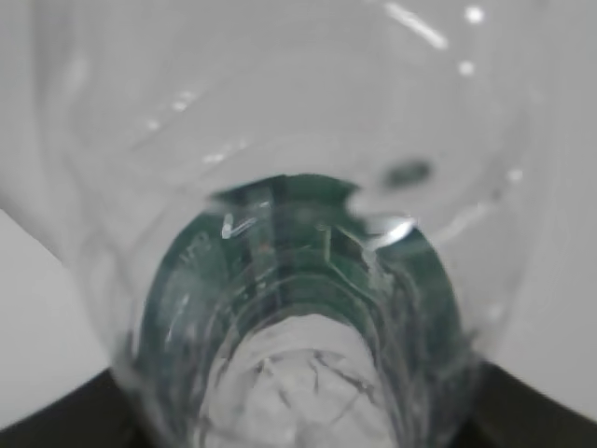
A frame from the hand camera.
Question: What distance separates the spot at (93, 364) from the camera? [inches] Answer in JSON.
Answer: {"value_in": 18.0}

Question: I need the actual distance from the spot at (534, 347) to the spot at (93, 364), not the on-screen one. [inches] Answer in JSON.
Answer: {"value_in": 16.0}

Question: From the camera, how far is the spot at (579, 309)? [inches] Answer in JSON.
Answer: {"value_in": 13.8}

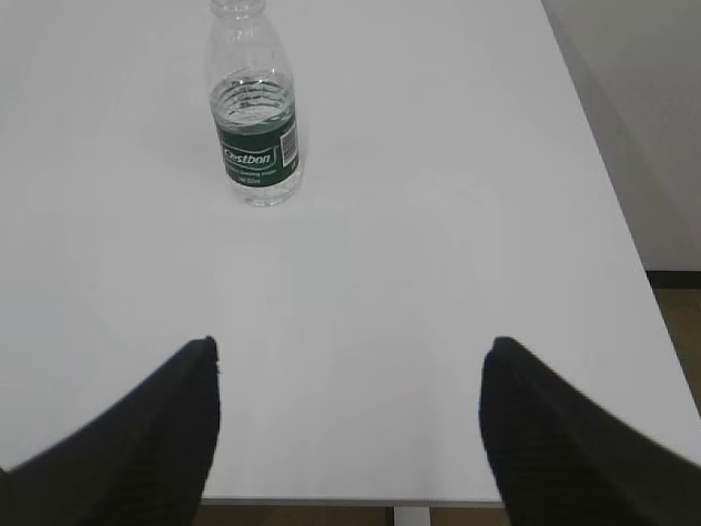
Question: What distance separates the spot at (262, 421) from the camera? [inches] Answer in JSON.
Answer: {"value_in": 13.3}

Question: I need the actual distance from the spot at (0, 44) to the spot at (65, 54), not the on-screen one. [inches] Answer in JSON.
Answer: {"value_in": 2.9}

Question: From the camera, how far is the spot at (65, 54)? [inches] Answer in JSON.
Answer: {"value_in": 21.4}

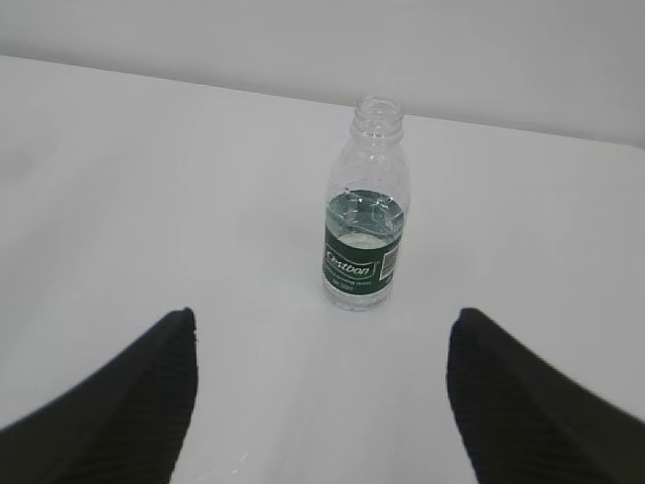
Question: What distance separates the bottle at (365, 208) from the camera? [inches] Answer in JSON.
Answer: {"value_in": 12.8}

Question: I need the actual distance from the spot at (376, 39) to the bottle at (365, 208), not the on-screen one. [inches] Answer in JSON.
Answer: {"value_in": 12.9}

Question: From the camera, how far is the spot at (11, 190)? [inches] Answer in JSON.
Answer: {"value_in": 19.4}

